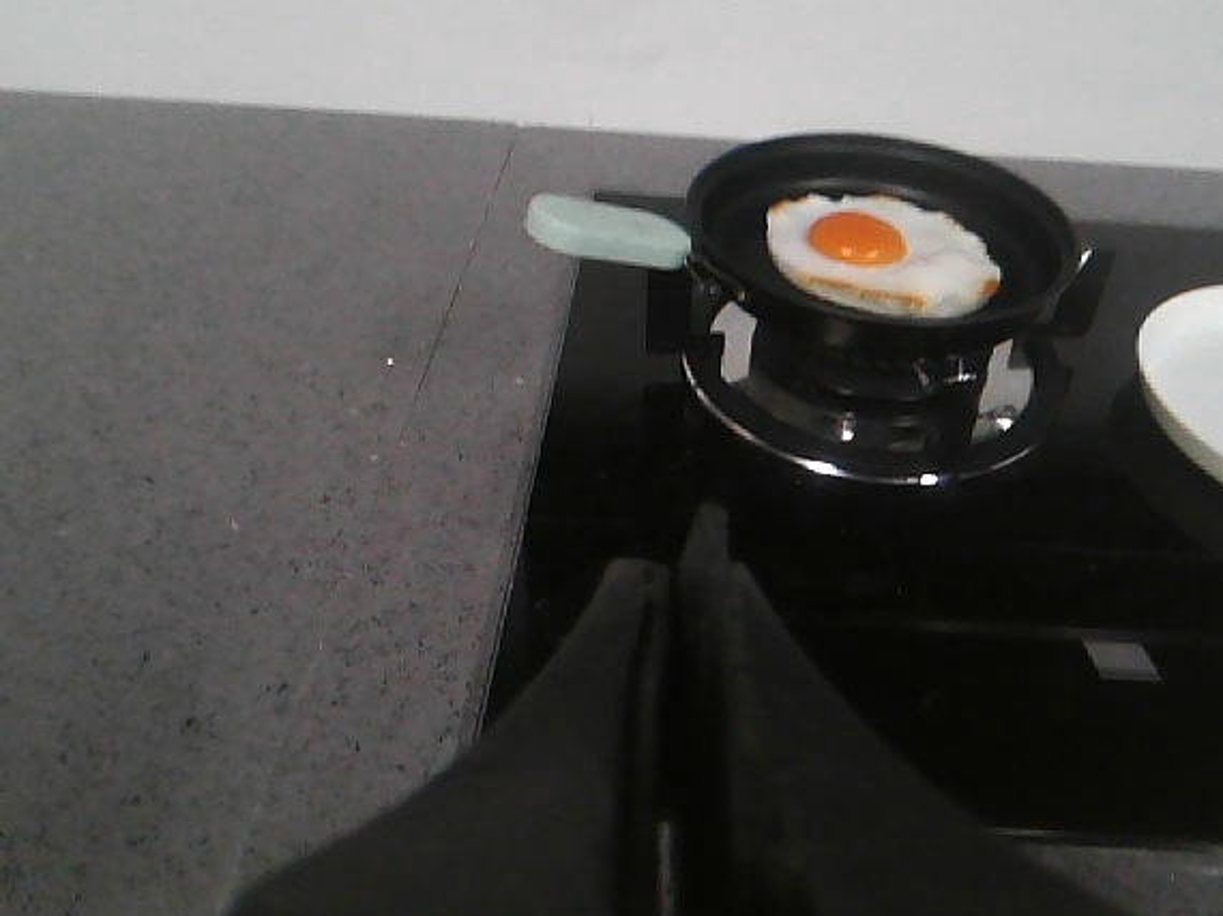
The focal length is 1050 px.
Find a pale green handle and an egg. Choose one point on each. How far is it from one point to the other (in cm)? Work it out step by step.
Pale green handle: pixel (580, 228), depth ≈ 36.2 cm
Egg: pixel (874, 252), depth ≈ 44.2 cm
Offset across the image ≈ 11.5 cm
Depth offset = 44.2 - 36.2 = 8.0 cm
Total distance = √(offset across the image² + depth offset²) = √(11.5² + 8.0²) = 14.0 cm
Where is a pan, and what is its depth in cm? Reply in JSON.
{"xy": [1026, 234], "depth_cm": 46.1}
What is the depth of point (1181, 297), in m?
0.52
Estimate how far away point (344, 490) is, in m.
0.42
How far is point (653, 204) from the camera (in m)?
0.63
